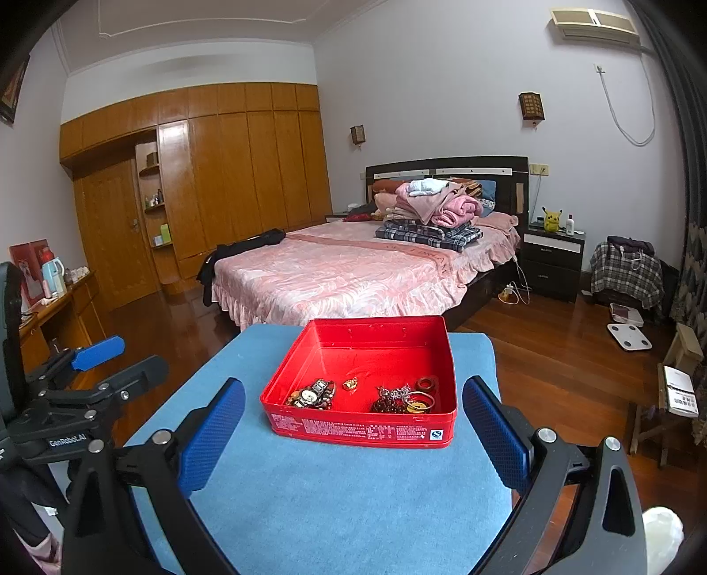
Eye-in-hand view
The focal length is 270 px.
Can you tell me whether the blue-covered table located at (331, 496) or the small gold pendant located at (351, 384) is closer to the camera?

blue-covered table

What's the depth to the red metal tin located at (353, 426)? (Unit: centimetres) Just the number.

29.8

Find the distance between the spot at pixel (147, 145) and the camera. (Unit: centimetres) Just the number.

215.0

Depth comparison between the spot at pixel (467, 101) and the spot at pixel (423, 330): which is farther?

spot at pixel (467, 101)

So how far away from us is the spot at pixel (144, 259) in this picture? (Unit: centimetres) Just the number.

267.9

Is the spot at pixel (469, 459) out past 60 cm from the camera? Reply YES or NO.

NO

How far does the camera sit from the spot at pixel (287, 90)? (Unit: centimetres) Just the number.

288.0

